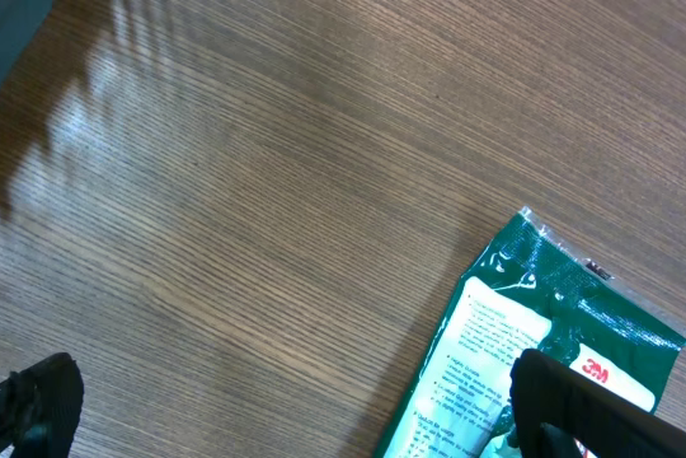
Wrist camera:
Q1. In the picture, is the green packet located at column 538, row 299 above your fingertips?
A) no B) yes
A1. B)

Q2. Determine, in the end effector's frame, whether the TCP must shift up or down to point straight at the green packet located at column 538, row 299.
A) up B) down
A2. B)

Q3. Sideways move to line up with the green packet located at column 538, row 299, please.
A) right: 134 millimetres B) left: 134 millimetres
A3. A)

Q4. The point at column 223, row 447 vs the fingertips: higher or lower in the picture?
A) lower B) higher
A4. A)

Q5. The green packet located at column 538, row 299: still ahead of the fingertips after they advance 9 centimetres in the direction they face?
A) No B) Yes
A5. B)

